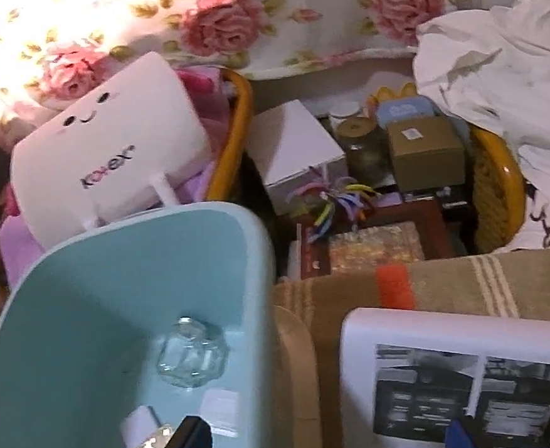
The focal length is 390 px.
Does the spot at (408, 286) appear deeper in the image than the spot at (39, 158)? (yes/no) no
Which one is farther, camera-wise: the spot at (126, 349) or the spot at (132, 119)? The spot at (132, 119) sits farther back.
The spot at (306, 323) or the spot at (106, 152), which one's closer? Going with the spot at (306, 323).
In this picture, how far from the camera is the spot at (434, 365)? A rough figure will do. It's roughly 0.19 m from the lens.
Report the point-to-point distance between the spot at (434, 365) and the spot at (306, 323). A rough figure will do. About 0.19 m, straight-line.
Find the distance between the spot at (106, 152) and the spot at (408, 286). A rough figure will do. Roughly 0.53 m in a straight line.
